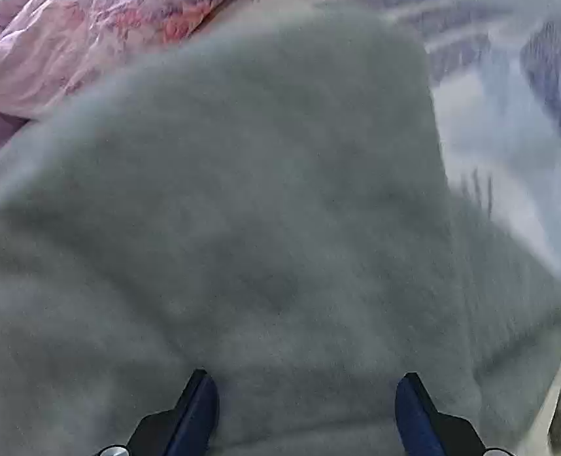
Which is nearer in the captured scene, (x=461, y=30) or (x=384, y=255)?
(x=384, y=255)

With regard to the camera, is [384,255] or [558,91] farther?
[558,91]

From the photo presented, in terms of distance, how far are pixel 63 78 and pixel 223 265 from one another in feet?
2.002

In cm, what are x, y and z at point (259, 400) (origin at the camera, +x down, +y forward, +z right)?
(4.6, 10.2, -0.6)

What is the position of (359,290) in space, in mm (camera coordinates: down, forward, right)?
(17, 108, 21)

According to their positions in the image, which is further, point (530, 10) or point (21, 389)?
point (530, 10)

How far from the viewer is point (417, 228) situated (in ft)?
0.363

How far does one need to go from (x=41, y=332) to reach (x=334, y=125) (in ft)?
0.338

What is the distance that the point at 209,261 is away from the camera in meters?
0.110

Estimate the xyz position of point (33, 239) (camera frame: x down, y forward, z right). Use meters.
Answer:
(0.001, 0.107, -0.075)

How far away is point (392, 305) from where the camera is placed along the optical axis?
0.350 feet

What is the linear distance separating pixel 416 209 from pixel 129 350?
0.297 feet

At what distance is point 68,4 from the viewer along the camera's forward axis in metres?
0.547

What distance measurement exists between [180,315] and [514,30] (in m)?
0.510

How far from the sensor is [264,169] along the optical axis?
0.113m

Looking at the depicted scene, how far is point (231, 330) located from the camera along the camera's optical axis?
0.352 ft

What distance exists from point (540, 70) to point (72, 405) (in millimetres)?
490

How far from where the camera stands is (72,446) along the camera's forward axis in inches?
3.55

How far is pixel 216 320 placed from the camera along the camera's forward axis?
0.108 meters

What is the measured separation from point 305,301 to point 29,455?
0.095 meters

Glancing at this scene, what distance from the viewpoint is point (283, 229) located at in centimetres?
11.0
